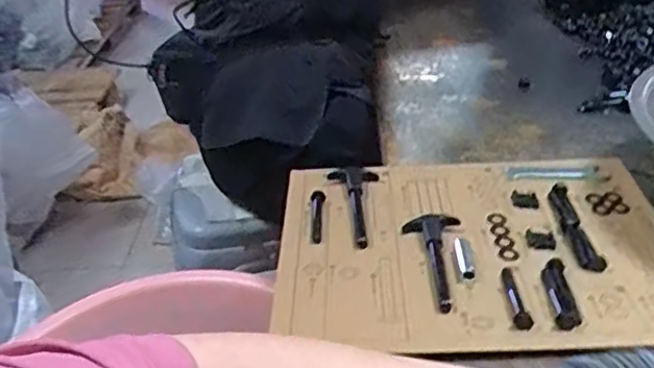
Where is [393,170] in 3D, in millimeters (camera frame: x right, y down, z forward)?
(79, -16, 786)

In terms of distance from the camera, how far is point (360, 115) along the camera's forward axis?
1.052 m

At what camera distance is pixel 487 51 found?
1.148 metres

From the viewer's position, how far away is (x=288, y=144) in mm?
1022

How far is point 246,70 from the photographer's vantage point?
3.499 ft

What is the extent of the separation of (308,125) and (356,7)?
8.68 inches

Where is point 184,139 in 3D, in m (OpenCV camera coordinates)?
(-0.462, -0.145, 2.186)

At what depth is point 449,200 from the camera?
2.344 ft

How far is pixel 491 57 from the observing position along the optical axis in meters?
1.111

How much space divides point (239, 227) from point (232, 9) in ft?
1.184

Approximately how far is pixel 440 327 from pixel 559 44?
0.758 meters

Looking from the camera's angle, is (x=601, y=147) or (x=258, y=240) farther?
(x=258, y=240)

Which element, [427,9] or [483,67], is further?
[427,9]

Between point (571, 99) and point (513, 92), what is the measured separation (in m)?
0.084

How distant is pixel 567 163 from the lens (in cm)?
77.3

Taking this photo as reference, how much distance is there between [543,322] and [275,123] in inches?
22.32

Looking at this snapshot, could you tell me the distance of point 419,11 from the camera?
141.0 centimetres

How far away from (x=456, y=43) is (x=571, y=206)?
1.900ft

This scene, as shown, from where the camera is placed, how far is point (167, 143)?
2.194 m

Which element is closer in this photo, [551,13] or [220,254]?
[220,254]

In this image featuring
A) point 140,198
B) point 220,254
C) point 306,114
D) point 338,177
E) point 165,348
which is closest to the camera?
point 165,348

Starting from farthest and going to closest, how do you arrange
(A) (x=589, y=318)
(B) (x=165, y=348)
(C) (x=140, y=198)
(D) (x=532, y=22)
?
1. (C) (x=140, y=198)
2. (D) (x=532, y=22)
3. (A) (x=589, y=318)
4. (B) (x=165, y=348)

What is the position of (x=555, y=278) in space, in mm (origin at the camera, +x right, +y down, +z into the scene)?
(205, 85, 590)
